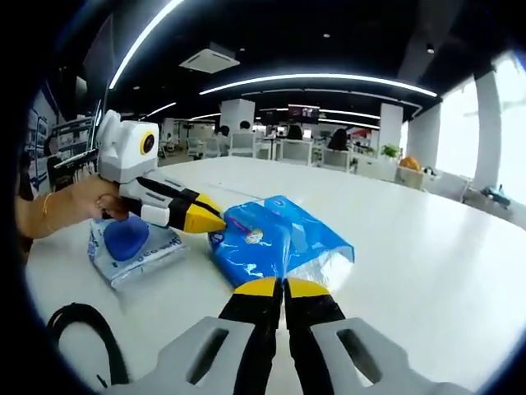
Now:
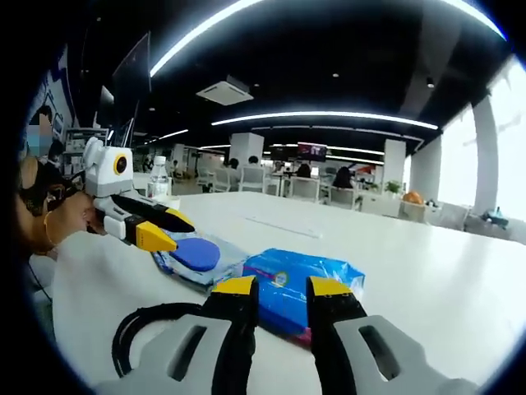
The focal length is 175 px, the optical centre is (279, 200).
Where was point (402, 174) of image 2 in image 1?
[399, 139]
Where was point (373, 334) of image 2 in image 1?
on the gripper
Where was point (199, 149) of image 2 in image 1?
[189, 120]
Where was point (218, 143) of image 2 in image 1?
[208, 113]
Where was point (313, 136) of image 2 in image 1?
[305, 99]
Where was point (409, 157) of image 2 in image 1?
[406, 123]
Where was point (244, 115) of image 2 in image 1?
[232, 82]
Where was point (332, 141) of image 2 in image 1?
[325, 104]
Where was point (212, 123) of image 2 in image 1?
[200, 93]
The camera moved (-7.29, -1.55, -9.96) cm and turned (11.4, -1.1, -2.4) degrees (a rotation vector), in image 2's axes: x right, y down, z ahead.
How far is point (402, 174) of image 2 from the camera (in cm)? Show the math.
Match in image 1: (399, 139)
Lens distortion: too large to triangulate
Depth ~ 414.5 cm
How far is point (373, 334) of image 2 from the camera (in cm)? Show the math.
Match in image 1: it moves with the camera, so can't triangulate
Depth ~ 4.6 cm
